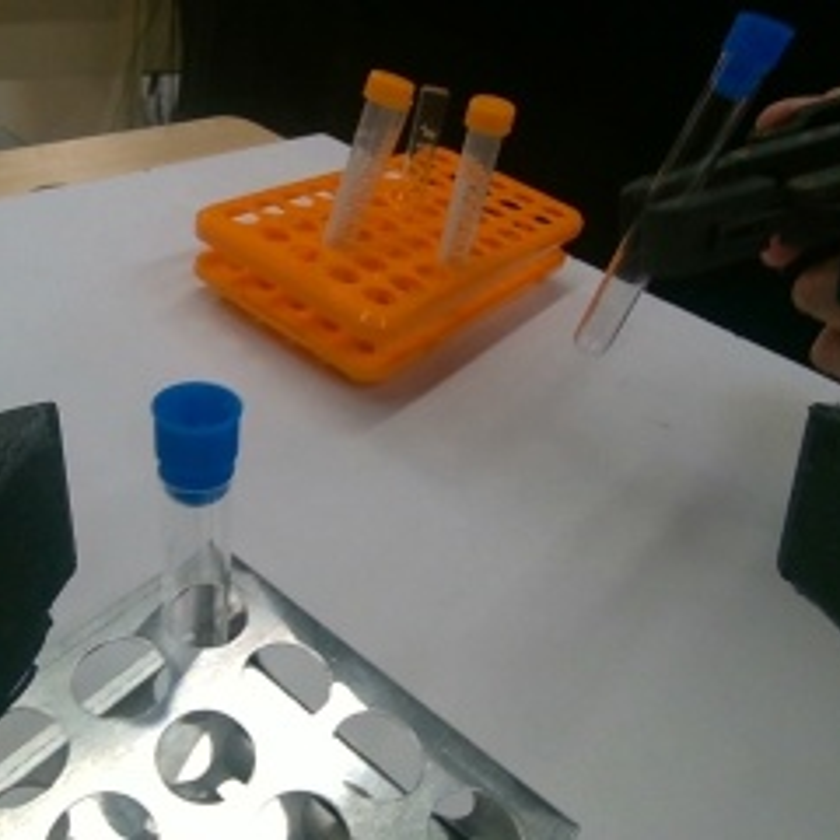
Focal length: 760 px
Do you know how wide the blue cap at (194, 407) is?
Approximately 1.4 cm

From the image, estimate how long the blue cap at (194, 407) really is.
Approximately 2.2 cm

From where this photo was taken, how far away is the blue cap at (194, 407)?
Approximately 14.2 cm

